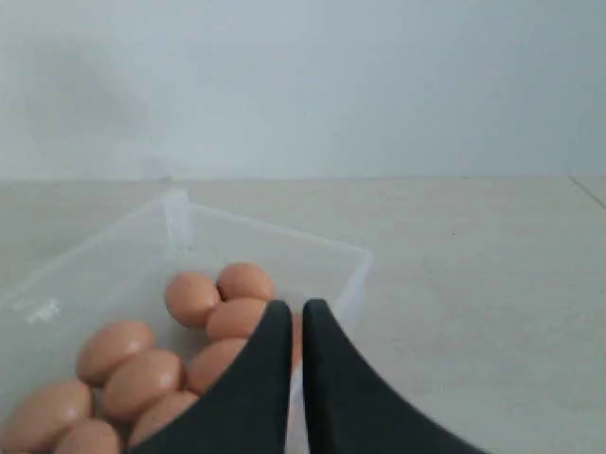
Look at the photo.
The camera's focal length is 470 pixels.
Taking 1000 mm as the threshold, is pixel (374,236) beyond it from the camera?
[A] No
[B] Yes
[A]
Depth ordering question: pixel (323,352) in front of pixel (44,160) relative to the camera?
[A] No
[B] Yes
[B]
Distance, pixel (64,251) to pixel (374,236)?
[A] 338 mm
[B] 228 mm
[A]
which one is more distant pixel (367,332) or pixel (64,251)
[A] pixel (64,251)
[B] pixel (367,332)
[A]
